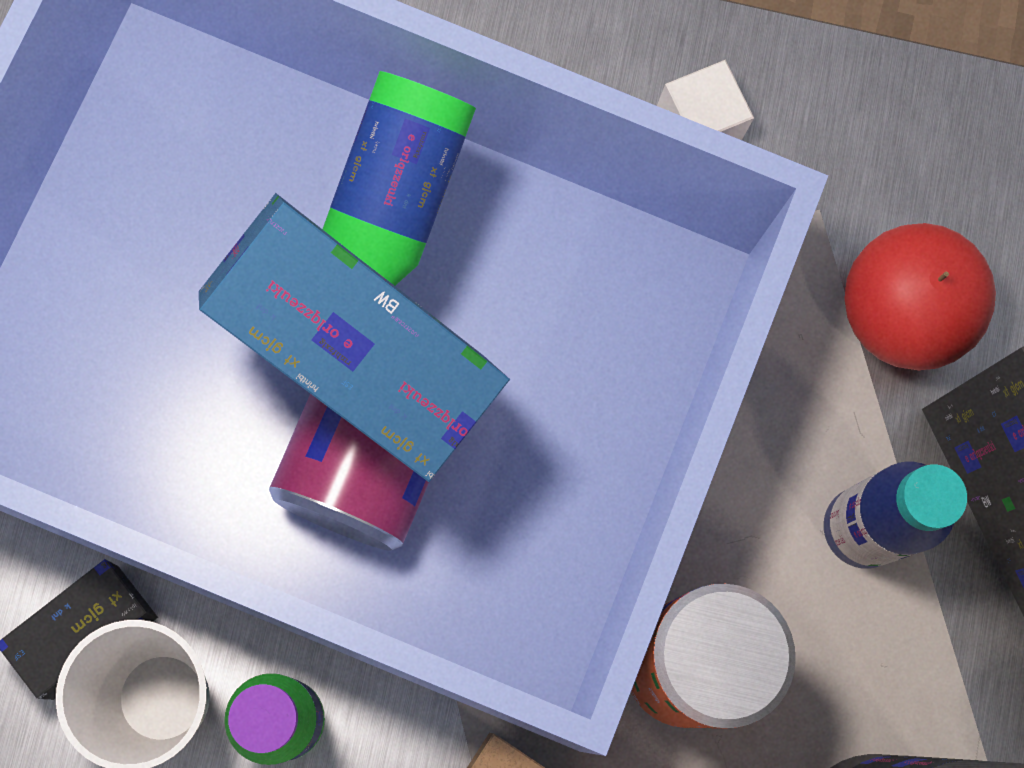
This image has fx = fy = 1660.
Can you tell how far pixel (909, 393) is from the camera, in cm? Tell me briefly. The distance from the camera to pixel (909, 393) is 92.0 cm.
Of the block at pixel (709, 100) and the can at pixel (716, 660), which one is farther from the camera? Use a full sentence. In terms of distance to the camera, between the can at pixel (716, 660) and the block at pixel (709, 100) the larger belongs to the block.
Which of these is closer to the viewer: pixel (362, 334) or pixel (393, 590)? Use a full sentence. In the depth comparison of pixel (362, 334) and pixel (393, 590), the closer one is pixel (362, 334).
